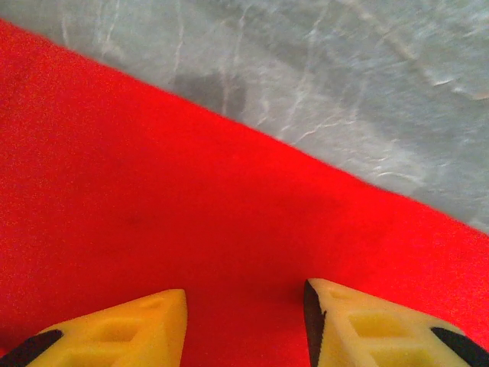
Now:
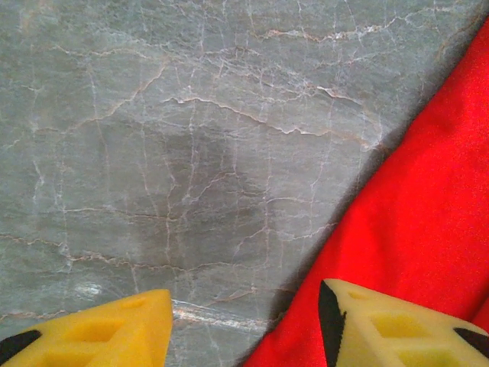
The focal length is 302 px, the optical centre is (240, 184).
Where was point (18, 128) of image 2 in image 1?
out of view
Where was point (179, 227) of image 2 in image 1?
[256, 181]
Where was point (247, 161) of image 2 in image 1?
[372, 110]
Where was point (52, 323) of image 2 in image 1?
on the gripper
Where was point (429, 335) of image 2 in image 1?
on the gripper
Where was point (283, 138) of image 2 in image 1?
[428, 90]
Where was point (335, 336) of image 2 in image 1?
on the gripper
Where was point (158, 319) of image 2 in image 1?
on the gripper
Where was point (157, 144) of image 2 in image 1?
[257, 47]
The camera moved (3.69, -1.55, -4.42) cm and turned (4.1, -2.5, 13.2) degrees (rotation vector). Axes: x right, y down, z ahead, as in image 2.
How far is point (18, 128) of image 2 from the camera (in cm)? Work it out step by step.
In image 1: out of view, so can't triangulate
Depth ~ 12.2 cm
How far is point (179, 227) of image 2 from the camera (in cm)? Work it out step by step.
In image 1: (256, 181)
Lens distortion: small
With the camera's turn undone = (256, 181) rotated by (-4.1, 2.5, -13.2) degrees = (271, 197)
Shift in x = 271 - 179 = 92 px
Pixels from centre = 271 - 240 = 31 px
Depth = (focal length * move right - pixels from centre * move ahead) / shift = (302 * 3.69 - 31 * (-4.42)) / 92 = (1114.38 - (-137.02)) / 92 = 1251.4 / 92 = 13.6 cm
